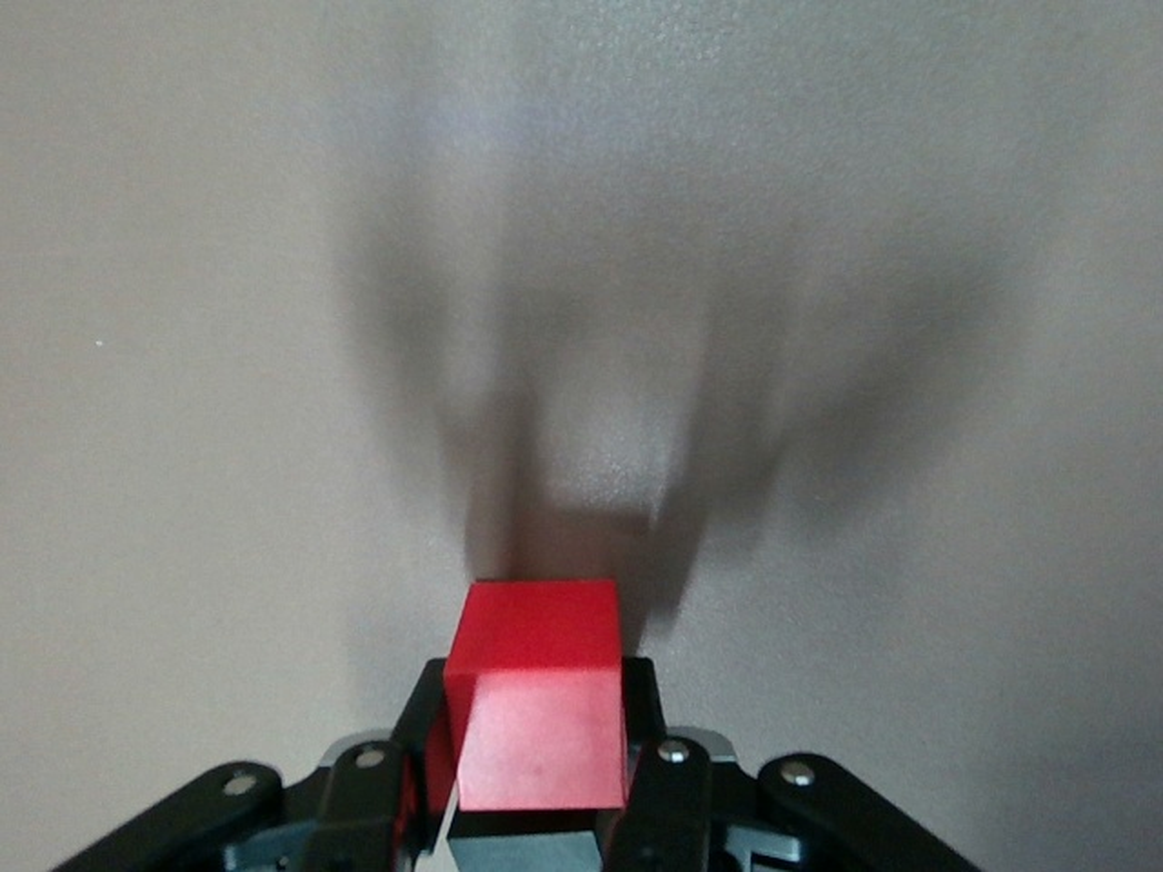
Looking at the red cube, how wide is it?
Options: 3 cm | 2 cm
3 cm
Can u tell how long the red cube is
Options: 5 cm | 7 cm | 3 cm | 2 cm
5 cm
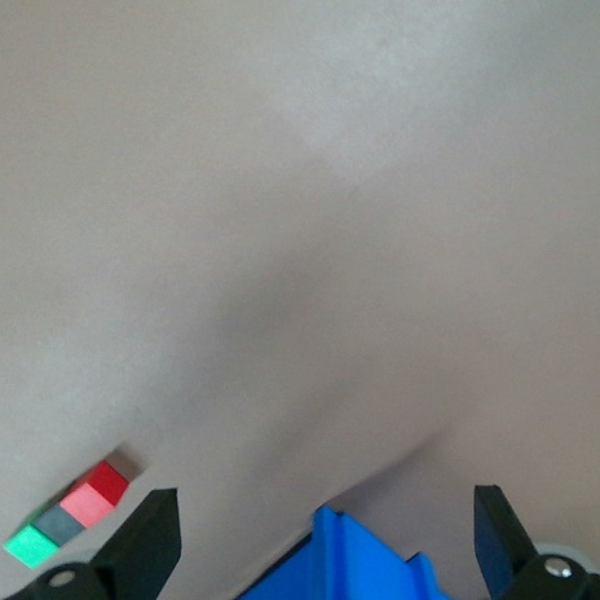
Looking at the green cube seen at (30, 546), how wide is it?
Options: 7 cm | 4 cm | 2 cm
4 cm
